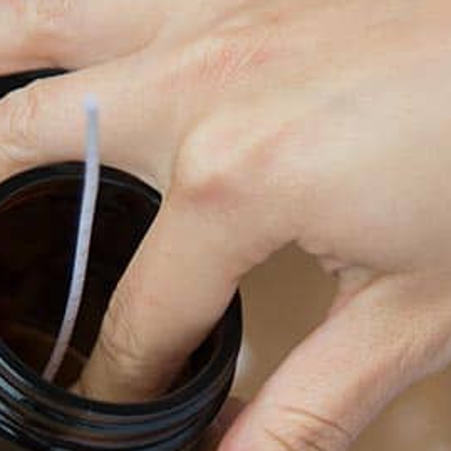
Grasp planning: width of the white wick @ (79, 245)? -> The physical width of the white wick @ (79, 245) comes out to 0.003 metres.
